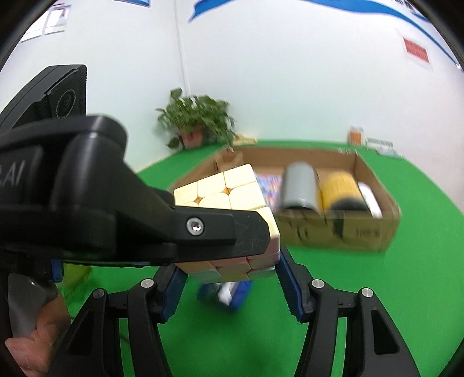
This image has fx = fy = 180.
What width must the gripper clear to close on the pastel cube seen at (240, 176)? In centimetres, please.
About 1.6 cm
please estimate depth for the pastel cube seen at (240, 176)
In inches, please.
About 3.8 in
